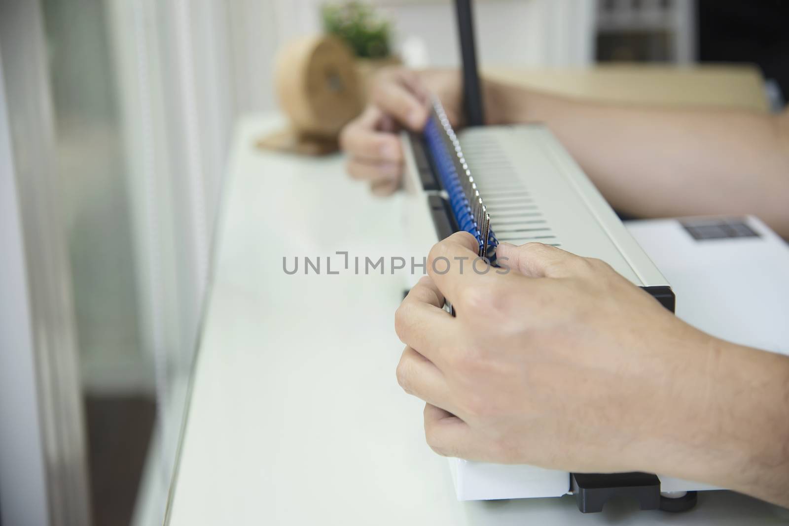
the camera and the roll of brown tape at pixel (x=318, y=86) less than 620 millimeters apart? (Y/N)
N.
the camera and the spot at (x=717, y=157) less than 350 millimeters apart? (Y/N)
N.
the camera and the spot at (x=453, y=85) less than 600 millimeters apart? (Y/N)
N.
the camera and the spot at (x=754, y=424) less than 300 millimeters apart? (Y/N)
N.
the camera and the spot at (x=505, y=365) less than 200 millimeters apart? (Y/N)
N.
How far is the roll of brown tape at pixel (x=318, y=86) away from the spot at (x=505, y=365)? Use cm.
60.3 centimeters.
